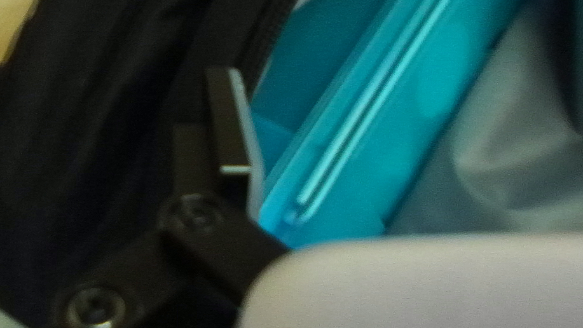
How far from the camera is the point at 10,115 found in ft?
0.731

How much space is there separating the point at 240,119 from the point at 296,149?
95 mm

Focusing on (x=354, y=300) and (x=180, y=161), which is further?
(x=180, y=161)

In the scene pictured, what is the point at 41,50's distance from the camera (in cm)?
22.2

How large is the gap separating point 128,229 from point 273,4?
0.347 feet

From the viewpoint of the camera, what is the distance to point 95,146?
0.757 ft

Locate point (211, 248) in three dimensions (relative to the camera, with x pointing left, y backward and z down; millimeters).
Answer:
(13, -108, 13)

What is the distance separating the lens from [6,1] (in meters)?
0.216

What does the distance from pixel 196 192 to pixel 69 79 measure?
0.125 m

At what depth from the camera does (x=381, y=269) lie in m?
0.094

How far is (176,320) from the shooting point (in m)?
0.113

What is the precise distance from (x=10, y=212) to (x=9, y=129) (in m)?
0.031

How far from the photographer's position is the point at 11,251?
0.240 m

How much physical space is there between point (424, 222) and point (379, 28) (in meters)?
0.113

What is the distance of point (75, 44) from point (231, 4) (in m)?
0.060

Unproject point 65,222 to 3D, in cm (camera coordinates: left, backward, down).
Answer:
(8.3, -24.1, 2.3)

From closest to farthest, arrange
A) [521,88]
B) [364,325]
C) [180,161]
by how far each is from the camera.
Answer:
[364,325]
[180,161]
[521,88]

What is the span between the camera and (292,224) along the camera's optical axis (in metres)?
0.240

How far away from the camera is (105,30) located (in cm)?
22.5

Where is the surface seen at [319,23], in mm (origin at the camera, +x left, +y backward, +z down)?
(-10, -255, -53)

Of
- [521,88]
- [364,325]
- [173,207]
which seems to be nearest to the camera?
[364,325]
